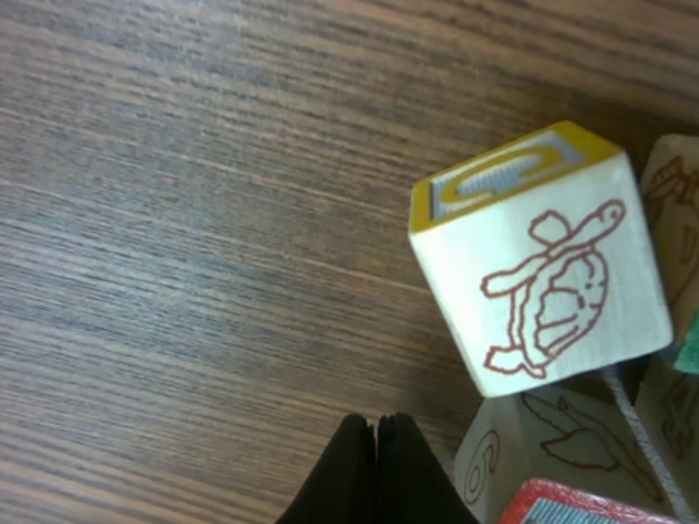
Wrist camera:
Q: For this image, is the camera closer to the spot at pixel (532, 165) or not, when compared with the spot at pixel (309, 437)?
A: Yes.
Q: From this vantage point, how far off is the spot at pixel (395, 113)?
A: About 9.0 cm.
Q: Give me the range from the camera to the spot at pixel (655, 514).
A: About 8.2 cm.
Q: How far is the spot at pixel (532, 165) from the spot at pixel (309, 437)?
A: About 8.8 cm.
Q: Find the distance between the spot at pixel (655, 514) and the spot at pixel (355, 87).
A: About 9.2 cm.
Q: How far back from the lens is the spot at pixel (102, 450)?
A: About 13.7 cm.
Q: What depth does the camera see the spot at pixel (644, 316) at?
A: About 6.7 cm.
